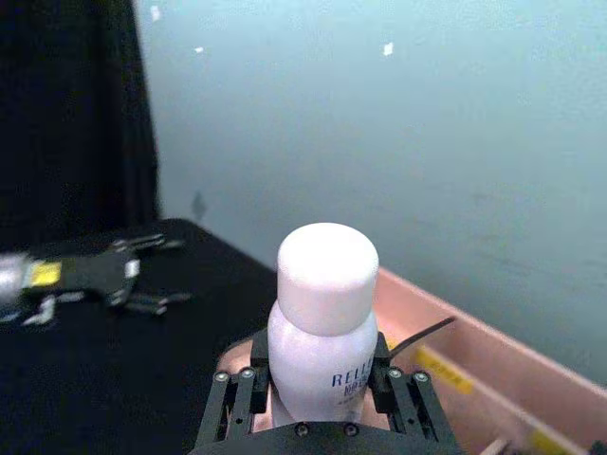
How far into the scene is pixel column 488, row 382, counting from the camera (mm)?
313 millimetres
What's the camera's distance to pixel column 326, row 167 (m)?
0.531 metres
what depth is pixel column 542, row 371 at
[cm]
27.5 centimetres
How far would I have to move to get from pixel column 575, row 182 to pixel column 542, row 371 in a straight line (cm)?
16.0 centimetres
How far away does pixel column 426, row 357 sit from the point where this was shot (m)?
0.298 metres
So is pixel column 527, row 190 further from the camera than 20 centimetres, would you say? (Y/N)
Y
